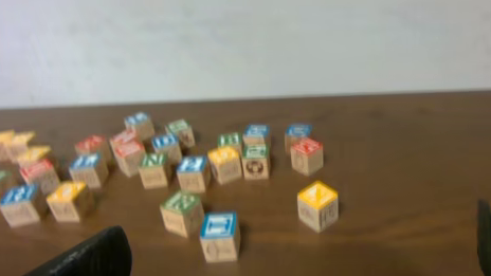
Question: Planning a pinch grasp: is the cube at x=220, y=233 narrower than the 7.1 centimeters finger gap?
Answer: yes

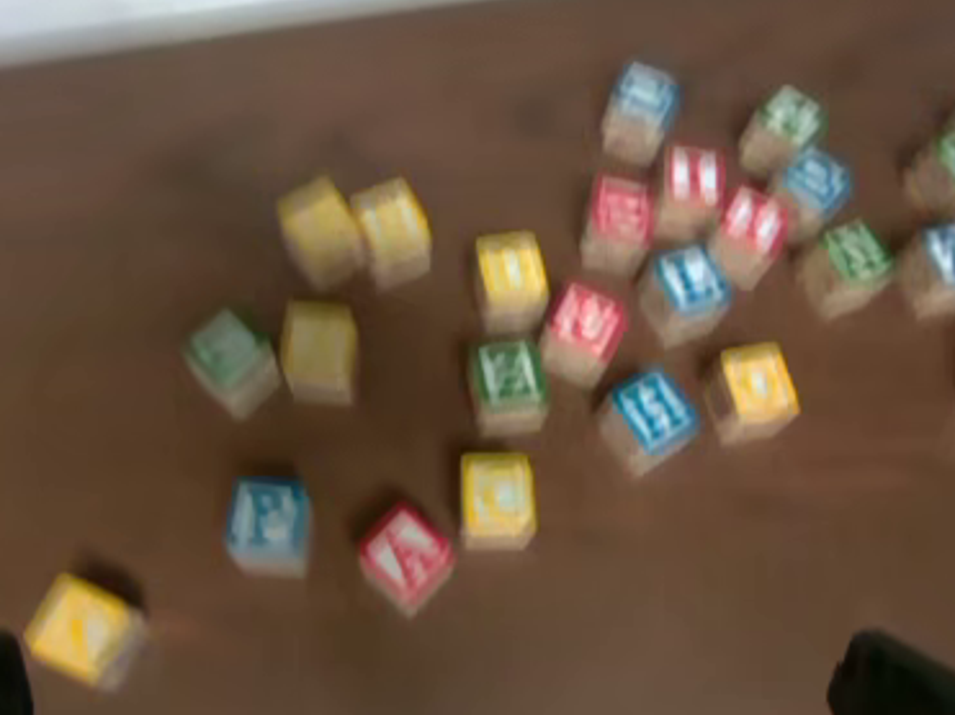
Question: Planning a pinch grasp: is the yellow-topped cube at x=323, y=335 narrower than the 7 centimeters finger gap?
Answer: yes

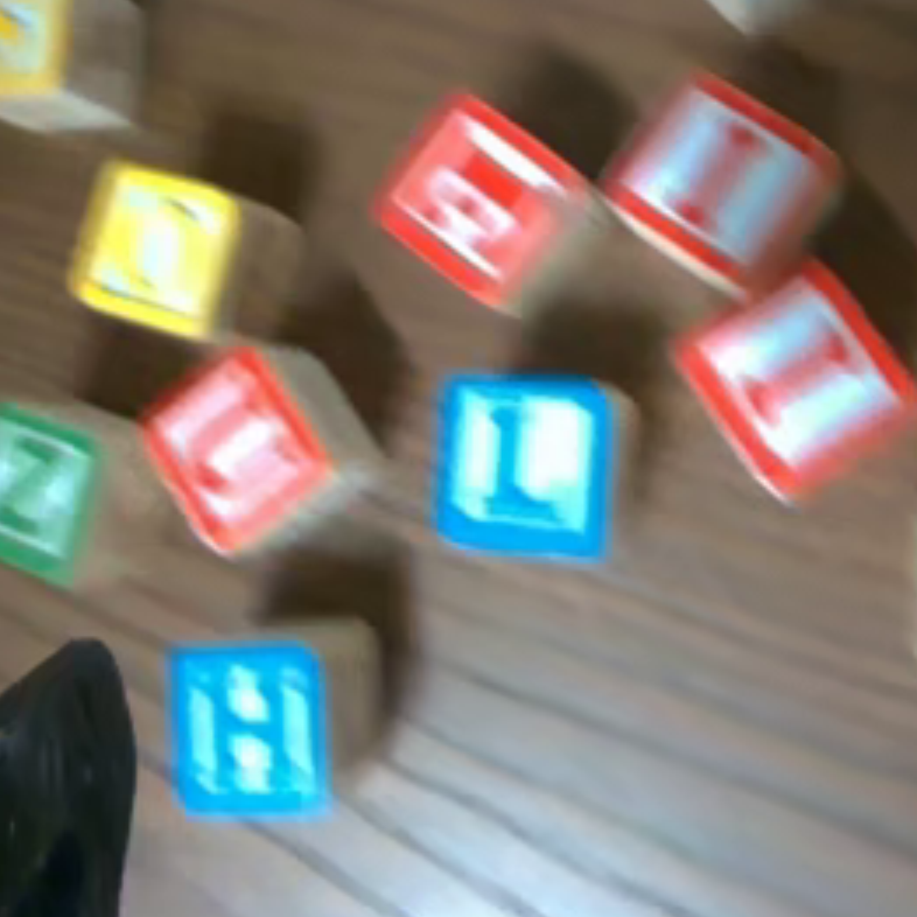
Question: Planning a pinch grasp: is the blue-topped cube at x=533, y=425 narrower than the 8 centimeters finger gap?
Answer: yes

